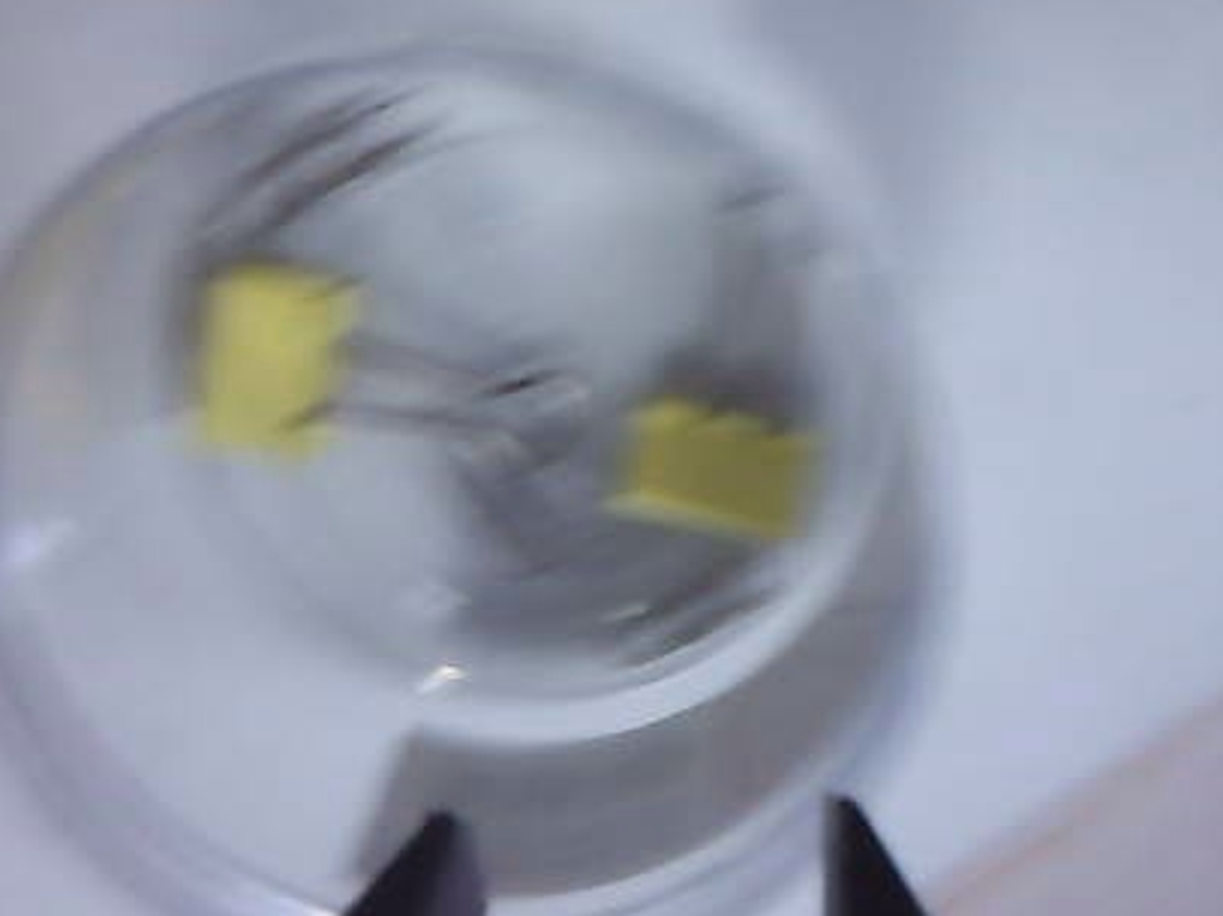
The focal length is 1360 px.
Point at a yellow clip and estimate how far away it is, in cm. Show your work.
Position in the image: (268, 364)
Edges: (261, 451), (284, 266)
Size in pixels = sqrt((284 - 261)**2 + (451 - 266)**2) = 186 px
True size ~ 2.6 cm
Distance from the camera = focal length * true size / size in pixels = 1360 * 2.6 / 186 = 19.0 cm
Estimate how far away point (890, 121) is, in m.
0.19
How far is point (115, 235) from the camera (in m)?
0.19
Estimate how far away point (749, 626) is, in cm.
20.3
